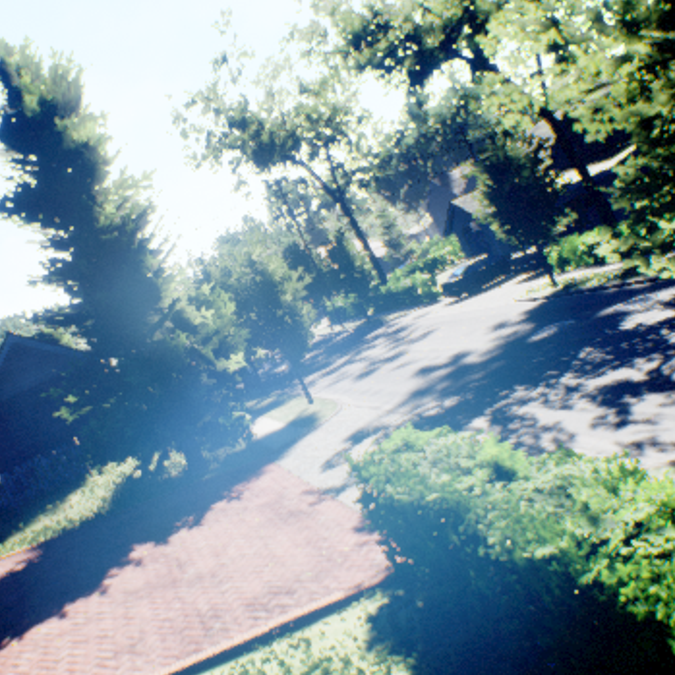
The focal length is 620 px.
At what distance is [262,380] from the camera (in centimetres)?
3055

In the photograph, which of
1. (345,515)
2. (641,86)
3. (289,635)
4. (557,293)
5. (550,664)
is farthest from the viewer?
(557,293)

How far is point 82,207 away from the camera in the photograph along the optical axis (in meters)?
16.7

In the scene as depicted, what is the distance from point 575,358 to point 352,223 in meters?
36.6

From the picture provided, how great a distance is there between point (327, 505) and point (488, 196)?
54.3 ft

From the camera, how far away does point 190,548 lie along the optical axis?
40.1ft

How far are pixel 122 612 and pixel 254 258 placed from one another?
46.9 feet

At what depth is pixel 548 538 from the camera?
16.3 ft

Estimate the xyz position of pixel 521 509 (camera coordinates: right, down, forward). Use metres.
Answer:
(1.50, 1.45, 5.63)

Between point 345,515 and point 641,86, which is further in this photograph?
point 345,515

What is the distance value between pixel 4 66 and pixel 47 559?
14.1 meters

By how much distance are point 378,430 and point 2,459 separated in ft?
49.1

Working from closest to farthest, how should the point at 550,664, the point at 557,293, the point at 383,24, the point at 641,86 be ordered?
the point at 641,86, the point at 550,664, the point at 557,293, the point at 383,24

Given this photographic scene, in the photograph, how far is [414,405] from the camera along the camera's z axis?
56.8ft

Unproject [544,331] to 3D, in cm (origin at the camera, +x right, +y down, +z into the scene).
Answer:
(589, -19, 1963)

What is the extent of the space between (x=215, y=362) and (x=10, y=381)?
10.3 meters

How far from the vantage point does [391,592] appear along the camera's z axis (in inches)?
334

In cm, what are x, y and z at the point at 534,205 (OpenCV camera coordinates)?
(706, -490, 2454)

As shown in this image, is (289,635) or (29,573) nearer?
(289,635)

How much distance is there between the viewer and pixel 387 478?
25.9 ft

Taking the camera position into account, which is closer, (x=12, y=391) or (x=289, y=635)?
(x=289, y=635)

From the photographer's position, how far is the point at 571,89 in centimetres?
532

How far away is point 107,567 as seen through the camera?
12.4 metres
